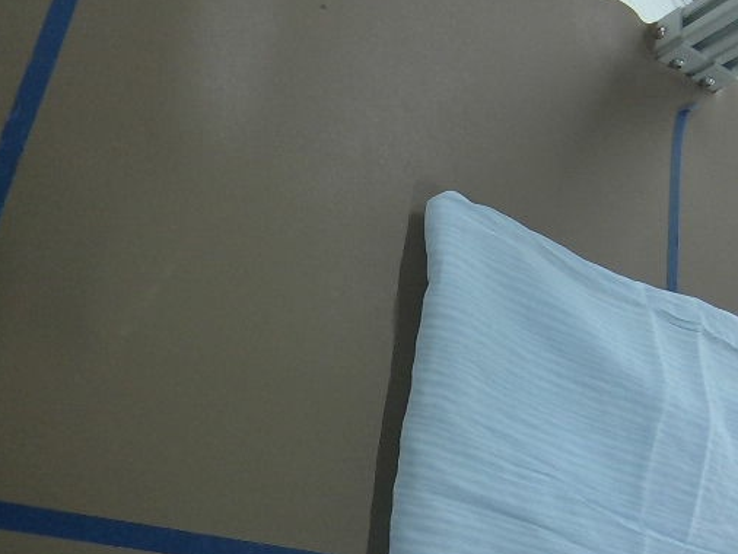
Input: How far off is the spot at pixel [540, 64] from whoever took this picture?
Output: 45.1 centimetres
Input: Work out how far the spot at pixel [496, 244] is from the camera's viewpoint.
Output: 39.2 centimetres
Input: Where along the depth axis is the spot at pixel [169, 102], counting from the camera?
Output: 32.2 centimetres
